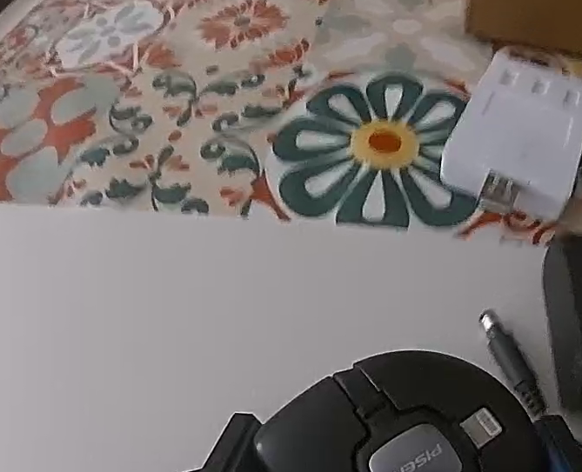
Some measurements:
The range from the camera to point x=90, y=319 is 178 mm.
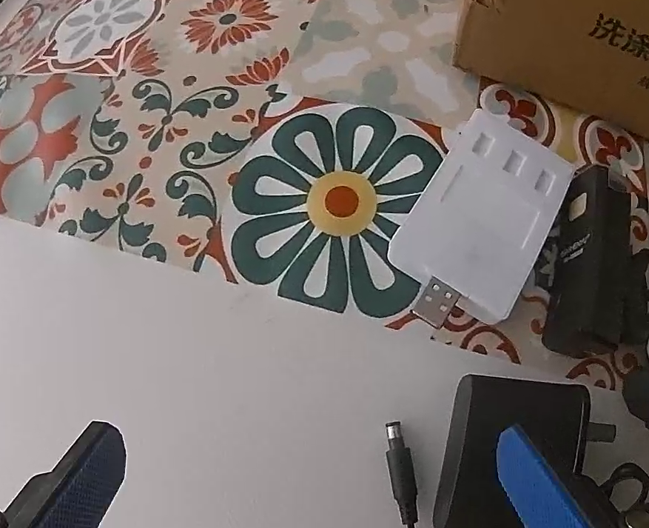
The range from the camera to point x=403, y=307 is 163 mm.
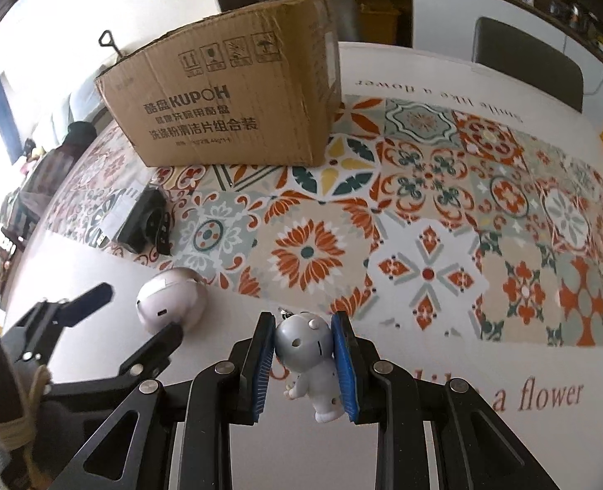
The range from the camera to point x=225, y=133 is 211 mm.
